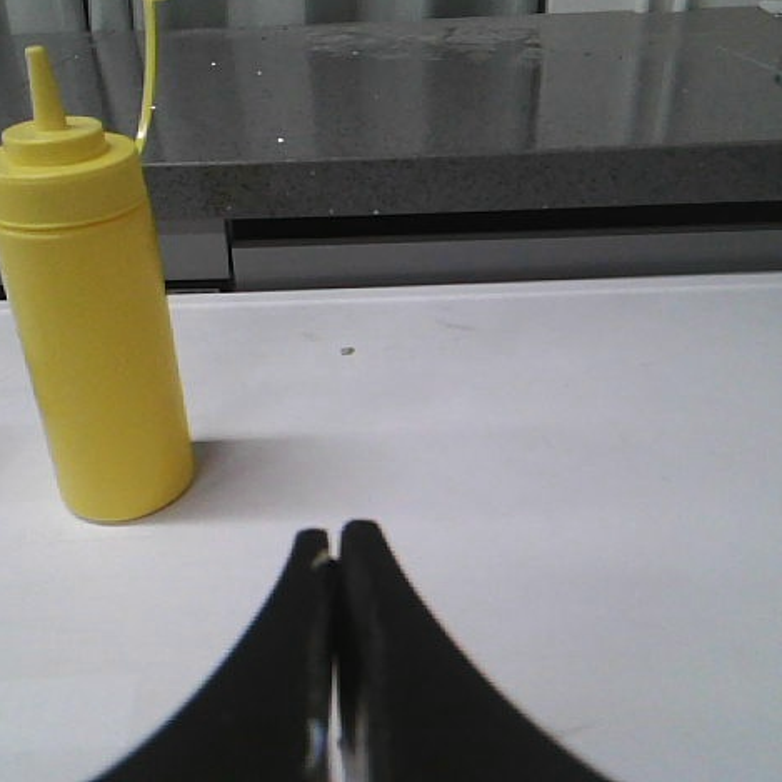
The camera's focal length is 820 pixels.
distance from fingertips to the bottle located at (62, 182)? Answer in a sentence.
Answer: The gap between the jaw tips and the bottle is about 0.230m.
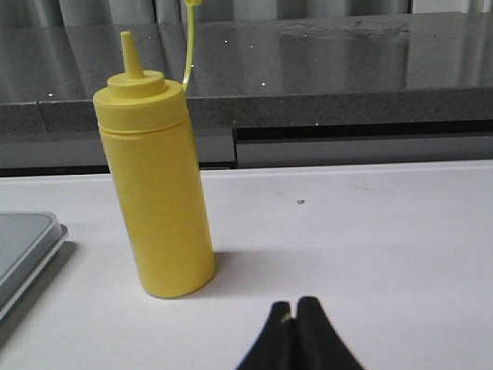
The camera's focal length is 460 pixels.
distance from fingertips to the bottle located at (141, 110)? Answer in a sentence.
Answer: The gap between the jaw tips and the bottle is about 0.228m.
